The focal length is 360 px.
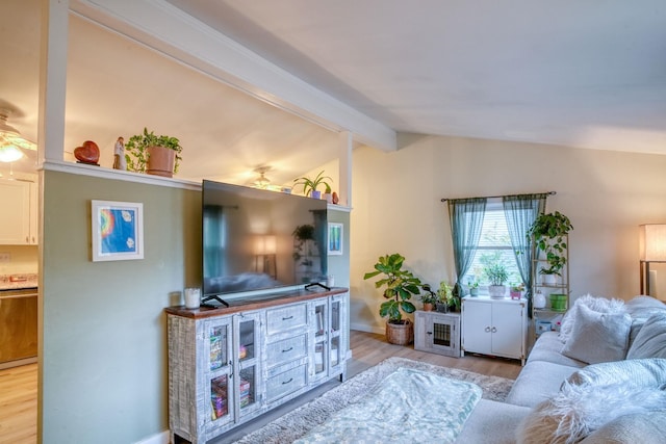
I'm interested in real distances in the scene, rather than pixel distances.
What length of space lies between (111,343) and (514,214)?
14.0ft

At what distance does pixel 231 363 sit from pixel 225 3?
7.71 ft

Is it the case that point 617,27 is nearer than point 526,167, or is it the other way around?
point 617,27

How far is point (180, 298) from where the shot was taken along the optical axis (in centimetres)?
254

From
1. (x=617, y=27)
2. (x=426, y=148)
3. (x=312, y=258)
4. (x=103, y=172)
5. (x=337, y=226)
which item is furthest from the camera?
(x=426, y=148)

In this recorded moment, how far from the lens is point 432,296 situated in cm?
470

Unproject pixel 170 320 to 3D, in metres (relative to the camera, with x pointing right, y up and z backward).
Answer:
(-1.11, -0.67, -2.43)

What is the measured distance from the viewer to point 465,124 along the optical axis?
13.0ft

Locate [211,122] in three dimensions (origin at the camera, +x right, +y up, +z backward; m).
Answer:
(-1.28, 1.06, -3.79)

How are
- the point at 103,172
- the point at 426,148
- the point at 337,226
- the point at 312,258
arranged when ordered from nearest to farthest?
the point at 103,172, the point at 312,258, the point at 337,226, the point at 426,148

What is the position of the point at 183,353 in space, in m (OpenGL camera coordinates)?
(-0.97, -0.86, -2.33)

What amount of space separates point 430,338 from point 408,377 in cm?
259

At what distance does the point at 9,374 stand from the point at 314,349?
3239mm

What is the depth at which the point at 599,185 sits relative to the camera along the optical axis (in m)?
3.97

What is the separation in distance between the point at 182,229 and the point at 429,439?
2.04 meters

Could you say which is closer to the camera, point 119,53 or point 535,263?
point 119,53

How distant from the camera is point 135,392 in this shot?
89.8 inches

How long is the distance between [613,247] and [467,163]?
187cm

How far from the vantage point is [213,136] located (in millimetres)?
4117

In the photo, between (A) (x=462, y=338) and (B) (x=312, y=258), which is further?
(A) (x=462, y=338)

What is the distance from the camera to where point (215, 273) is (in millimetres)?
2596

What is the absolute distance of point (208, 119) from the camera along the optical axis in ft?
12.2

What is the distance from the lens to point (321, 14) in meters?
2.13
